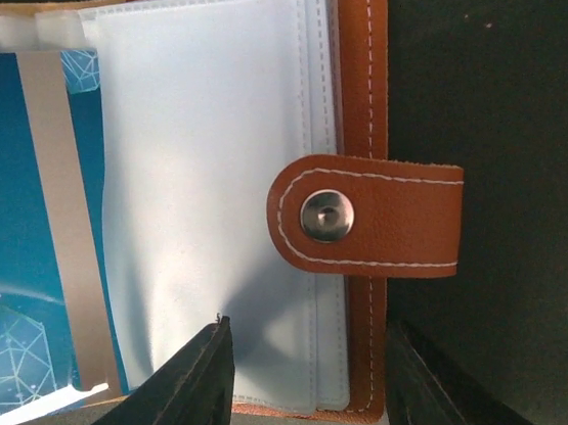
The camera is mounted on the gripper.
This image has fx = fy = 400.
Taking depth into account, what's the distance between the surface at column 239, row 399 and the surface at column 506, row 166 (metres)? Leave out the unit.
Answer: 0.082
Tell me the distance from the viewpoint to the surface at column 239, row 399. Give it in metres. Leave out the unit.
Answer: 0.099
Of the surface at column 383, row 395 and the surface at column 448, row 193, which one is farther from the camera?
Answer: surface at column 383, row 395
